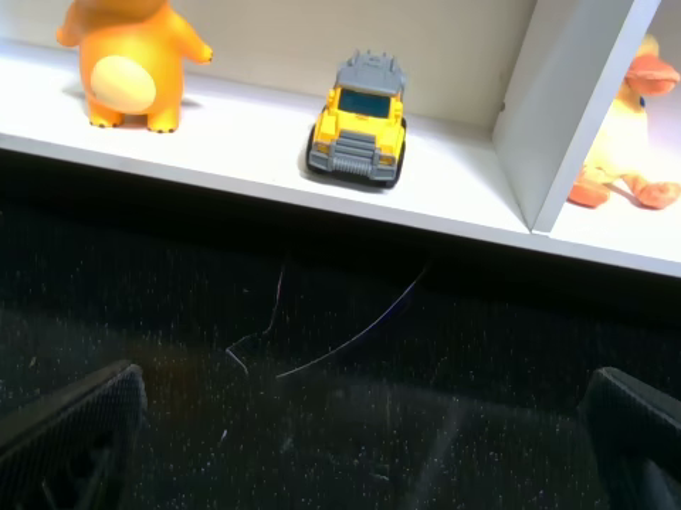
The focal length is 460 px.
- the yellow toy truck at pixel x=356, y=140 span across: 5 cm.
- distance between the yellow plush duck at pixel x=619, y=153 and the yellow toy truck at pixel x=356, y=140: 21 cm.
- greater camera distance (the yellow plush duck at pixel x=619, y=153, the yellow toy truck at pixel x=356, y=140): The yellow plush duck.
